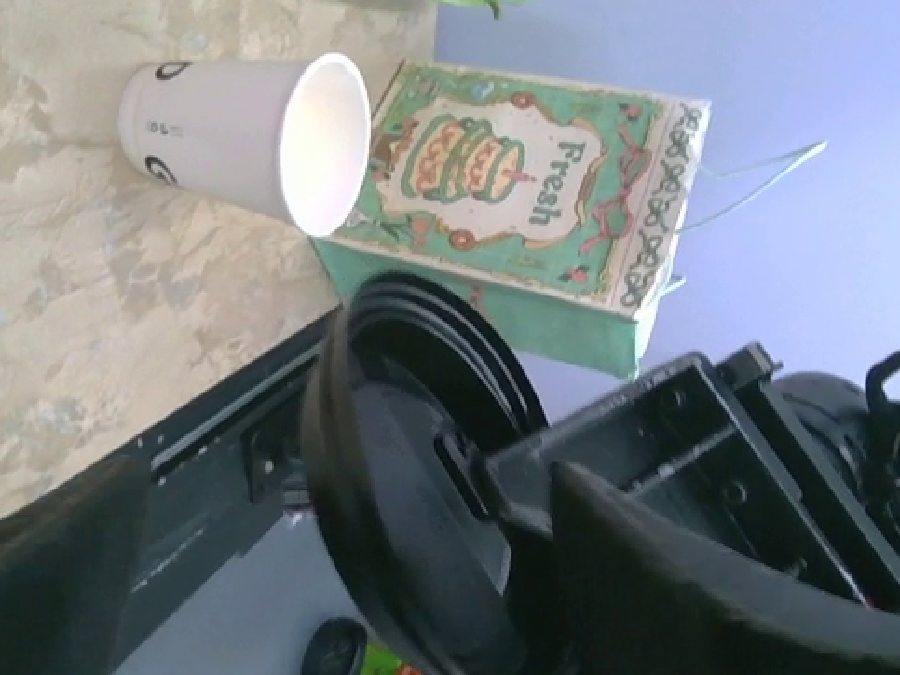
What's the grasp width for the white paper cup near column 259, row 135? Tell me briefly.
0.069 metres wide.
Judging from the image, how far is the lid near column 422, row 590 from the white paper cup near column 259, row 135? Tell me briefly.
Just about 0.256 metres.
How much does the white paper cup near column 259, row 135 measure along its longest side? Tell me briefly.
Estimated 0.131 metres.
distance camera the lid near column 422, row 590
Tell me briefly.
I'd estimate 0.122 metres.
